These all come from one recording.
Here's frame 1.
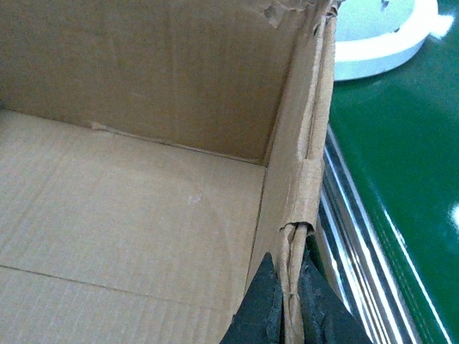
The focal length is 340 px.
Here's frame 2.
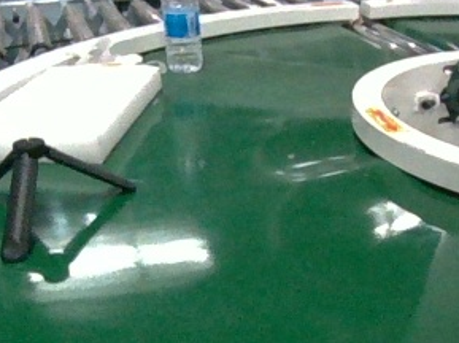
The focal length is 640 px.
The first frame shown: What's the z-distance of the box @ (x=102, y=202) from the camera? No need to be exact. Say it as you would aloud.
Thirty centimetres.
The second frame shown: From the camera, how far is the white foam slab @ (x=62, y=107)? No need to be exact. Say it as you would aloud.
Ninety centimetres.
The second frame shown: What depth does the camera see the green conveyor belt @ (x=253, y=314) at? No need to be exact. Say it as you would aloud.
Fifty centimetres.
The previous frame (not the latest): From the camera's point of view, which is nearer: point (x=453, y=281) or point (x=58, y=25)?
Point (x=58, y=25).
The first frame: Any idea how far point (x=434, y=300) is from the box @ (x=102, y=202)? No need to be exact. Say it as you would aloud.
Thirty-one centimetres.
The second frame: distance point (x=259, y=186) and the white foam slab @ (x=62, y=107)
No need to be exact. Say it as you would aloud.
Thirty-three centimetres.
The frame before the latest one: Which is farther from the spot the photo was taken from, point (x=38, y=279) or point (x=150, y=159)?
Point (x=150, y=159).
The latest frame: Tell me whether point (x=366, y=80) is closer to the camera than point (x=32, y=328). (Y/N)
N.
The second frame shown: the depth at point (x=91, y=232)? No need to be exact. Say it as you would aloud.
Sixty-four centimetres.
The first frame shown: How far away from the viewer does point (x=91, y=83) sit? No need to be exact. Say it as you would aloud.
Twenty-nine centimetres.
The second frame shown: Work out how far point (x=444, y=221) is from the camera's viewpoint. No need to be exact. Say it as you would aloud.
Sixty-two centimetres.
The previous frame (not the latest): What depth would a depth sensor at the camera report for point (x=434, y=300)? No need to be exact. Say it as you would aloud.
Thirty centimetres.
